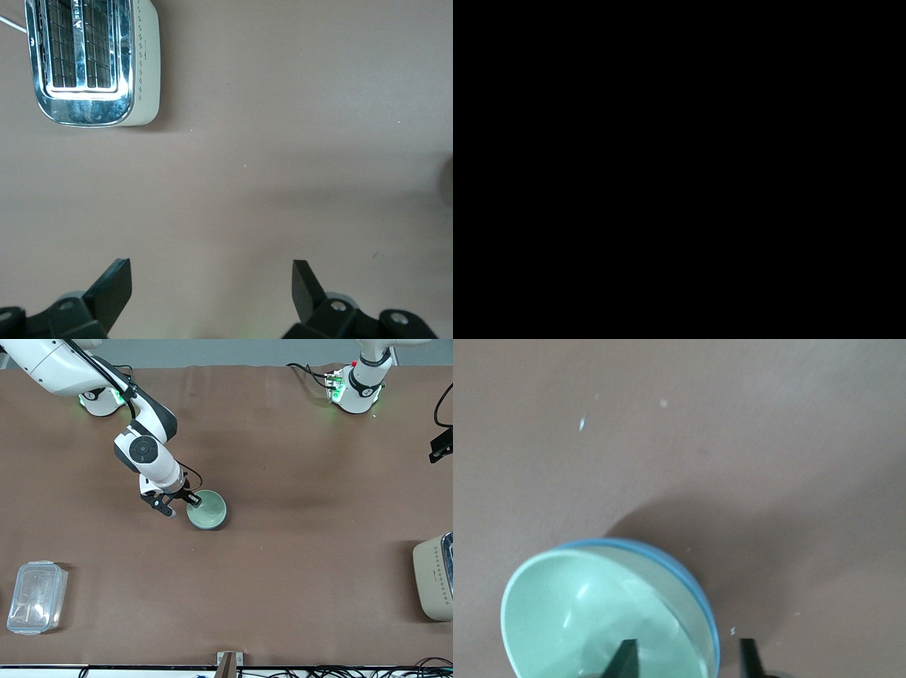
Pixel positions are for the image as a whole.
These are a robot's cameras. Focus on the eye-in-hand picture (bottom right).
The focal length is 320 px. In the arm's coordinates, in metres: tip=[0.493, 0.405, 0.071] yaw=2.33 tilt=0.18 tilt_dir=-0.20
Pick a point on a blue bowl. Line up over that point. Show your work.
Blue bowl: pixel (692, 581)
Spot straight below the gripper: (706, 603)
Gap right in the image ≈ -0.003 m
Gap up in the image ≈ 0.026 m
Image right, in the arm's axes = (cos(yaw), sin(yaw)) = (cos(2.33), sin(2.33)) = (-0.688, 0.725)
Image up, in the arm's axes = (-sin(yaw), cos(yaw)) = (-0.725, -0.688)
Move = gap right × image right + gap up × image up = -0.003 × (-0.688, 0.725) + 0.026 × (-0.725, -0.688) = (-0.017, -0.020) m
New position = tip + move = (0.493, 0.405) + (-0.017, -0.020) = (0.476, 0.385) m
Length of the move = √((-0.017)² + (-0.020)²) = 0.026 m
Lined up before moving (within 0.02 m)? 0.026 ≥ 0.02, so no
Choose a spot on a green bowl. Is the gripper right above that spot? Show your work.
Green bowl: pixel (599, 627)
Spot straight below the gripper: (706, 603)
Gap right in the image ≈ -0.071 m
Gap up in the image ≈ -0.014 m
Image right, in the arm's axes = (cos(yaw), sin(yaw)) = (cos(2.33), sin(2.33)) = (-0.688, 0.725)
Image up, in the arm's axes = (-sin(yaw), cos(yaw)) = (-0.725, -0.688)
Move = gap right × image right + gap up × image up = -0.071 × (-0.688, 0.725) + (-0.014) × (-0.725, -0.688) = (0.059, -0.042) m
New position = tip + move = (0.493, 0.405) + (0.059, -0.042) = (0.552, 0.363) m
Length of the move = √(0.059² + (-0.042)²) = 0.072 m
Lined up (within 0.02 m)? 0.072 ≥ 0.02, so no
